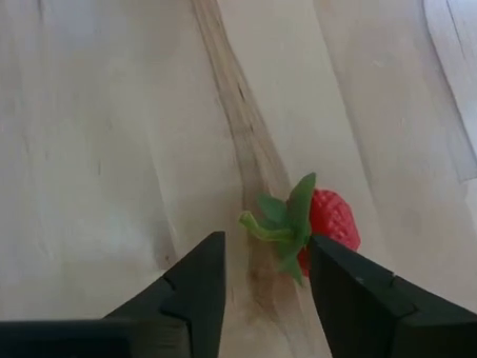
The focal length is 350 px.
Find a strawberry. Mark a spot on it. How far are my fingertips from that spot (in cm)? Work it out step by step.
Where the fingertips would meet: at (276, 247), depth ≈ 10.9 cm
Strawberry: at (315, 212), depth ≈ 12.2 cm
Ahead = object depth - fingertip depth = 12.2 - 10.9 = 1.3 cm
Right of the fingertips ≈ 1.5 cm
Down from the fingertips ≈ -1.0 cm
Total distance = √(ahead² + right² + down²) = √(1.3² + 1.5² + (-1.0)²) = 2.2 cm
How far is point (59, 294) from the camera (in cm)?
13.4
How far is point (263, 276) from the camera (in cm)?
14.1
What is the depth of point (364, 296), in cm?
7.1
